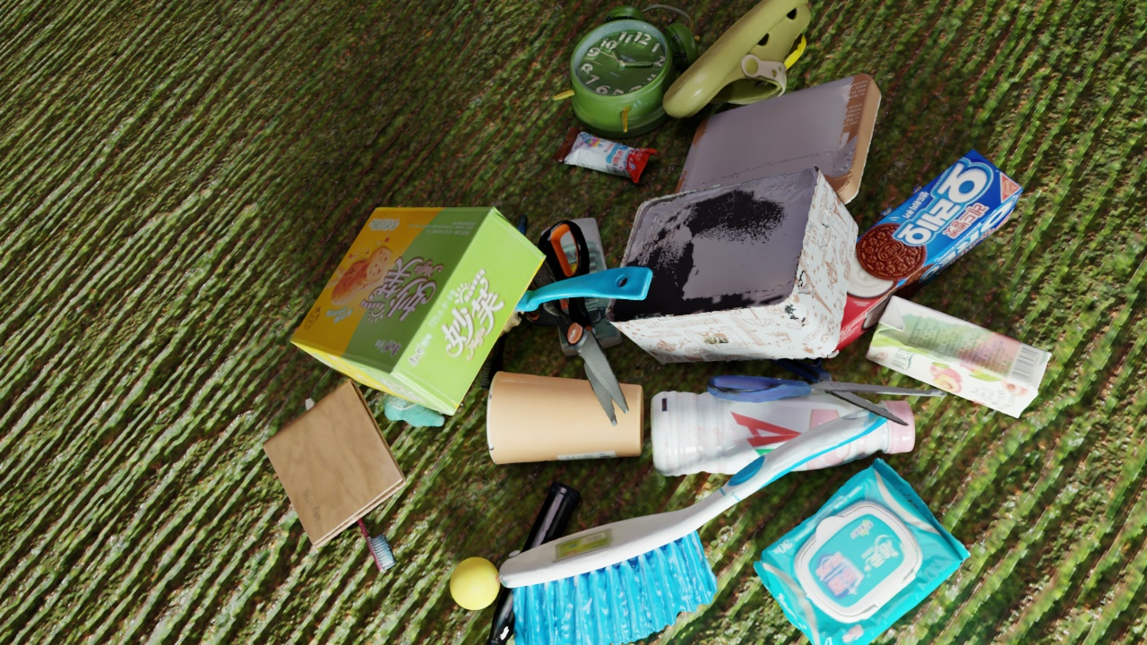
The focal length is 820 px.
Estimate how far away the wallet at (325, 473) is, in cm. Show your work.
Edges: (306, 410), (361, 517)
Real span parallel to the image plane: about 10.6 cm
Span in pixels = sqrt((361 - 306)^2 + (517 - 410)^2) = 120 px
Depth = focal length * real span / span in pixels = 820 * 10.6 / 120 = 72.4 cm
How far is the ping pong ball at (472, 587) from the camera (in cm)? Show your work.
Edges: (475, 556), (475, 610)
Real span parallel to the image plane: about 4.3 cm
Span in pixels = 610 - 556 = 54 px
Depth = focal length * real span / span in pixels = 820 * 4.3 / 54 = 65.3 cm
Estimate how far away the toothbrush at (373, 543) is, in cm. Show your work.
Edges: (310, 397), (385, 572)
Real span parallel to the image plane: about 17.0 cm
Span in pixels = sqrt((385 - 310)^2 + (572 - 397)^2) = 190 px
Depth = focal length * real span / span in pixels = 820 * 17.0 / 190 = 73.4 cm
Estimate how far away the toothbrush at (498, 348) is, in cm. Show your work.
Edges: (526, 214), (486, 390)
Real span parallel to the image plane: about 17.2 cm
Span in pixels = sqrt((526 - 486)^2 + (390 - 214)^2) = 180 px
Depth = focal length * real span / span in pixels = 820 * 17.2 / 180 = 78.4 cm
